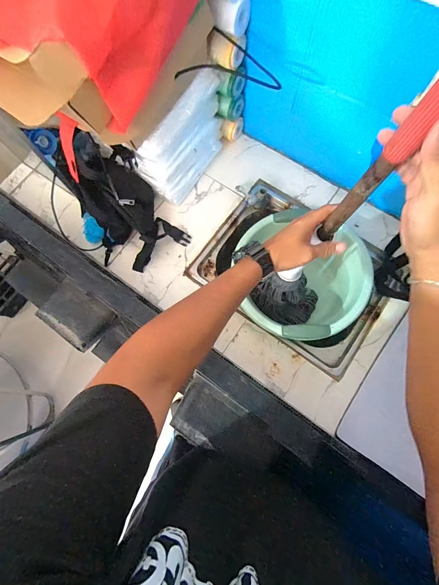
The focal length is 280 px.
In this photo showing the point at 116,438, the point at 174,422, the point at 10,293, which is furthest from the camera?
the point at 10,293

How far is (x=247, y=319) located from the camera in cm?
72.3

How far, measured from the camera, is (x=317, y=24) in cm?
57.4

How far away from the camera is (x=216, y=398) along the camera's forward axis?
0.593 meters

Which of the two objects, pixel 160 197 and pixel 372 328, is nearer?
pixel 372 328

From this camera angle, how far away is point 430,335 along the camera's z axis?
0.302m

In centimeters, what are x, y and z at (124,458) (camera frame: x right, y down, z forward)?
(-8.7, 15.2, 25.3)

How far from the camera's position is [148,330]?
323mm

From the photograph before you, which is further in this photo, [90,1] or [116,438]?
[90,1]

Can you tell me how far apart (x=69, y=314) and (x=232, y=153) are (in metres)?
0.648

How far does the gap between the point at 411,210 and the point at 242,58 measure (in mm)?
605

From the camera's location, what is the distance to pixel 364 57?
0.592m

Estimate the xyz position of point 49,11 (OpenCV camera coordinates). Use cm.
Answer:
(-20.6, -34.2, 33.7)

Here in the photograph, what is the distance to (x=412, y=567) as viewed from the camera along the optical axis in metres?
0.338

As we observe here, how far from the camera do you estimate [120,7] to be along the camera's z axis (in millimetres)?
375

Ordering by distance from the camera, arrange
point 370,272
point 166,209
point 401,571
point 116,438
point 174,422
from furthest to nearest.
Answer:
point 166,209
point 370,272
point 174,422
point 401,571
point 116,438

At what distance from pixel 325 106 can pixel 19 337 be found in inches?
71.00

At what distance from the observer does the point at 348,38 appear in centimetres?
57.8

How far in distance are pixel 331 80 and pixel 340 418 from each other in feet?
2.629

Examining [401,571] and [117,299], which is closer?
[401,571]

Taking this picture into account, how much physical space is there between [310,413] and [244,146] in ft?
2.561

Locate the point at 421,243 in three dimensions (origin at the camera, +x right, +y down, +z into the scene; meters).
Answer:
(0.206, -0.050, 0.283)

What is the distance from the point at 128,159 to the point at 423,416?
2.381 ft
